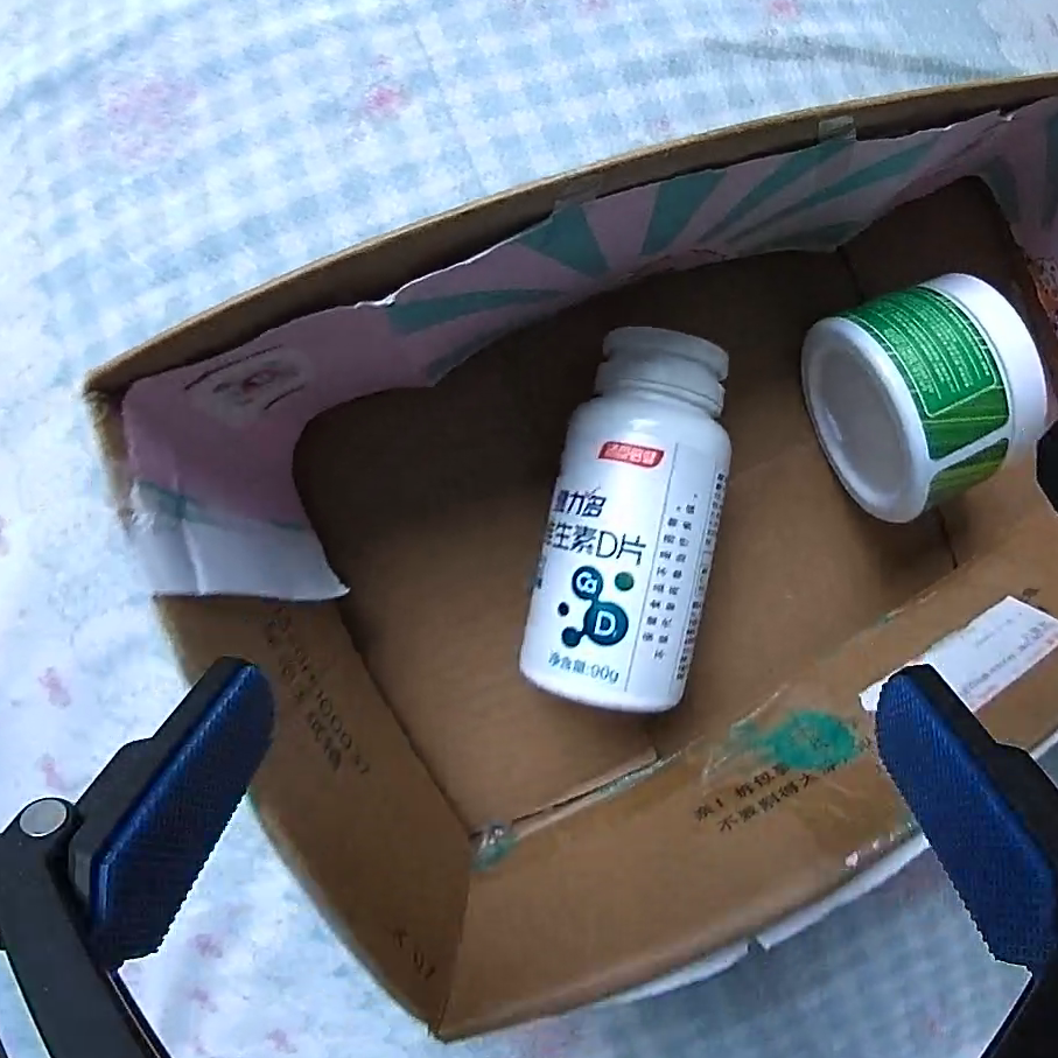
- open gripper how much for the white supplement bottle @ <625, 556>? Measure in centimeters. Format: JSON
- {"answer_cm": 4.4}
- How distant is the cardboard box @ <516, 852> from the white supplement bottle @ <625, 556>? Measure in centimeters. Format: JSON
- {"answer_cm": 10.2}
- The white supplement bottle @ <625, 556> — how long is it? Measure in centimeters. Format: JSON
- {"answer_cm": 10.1}
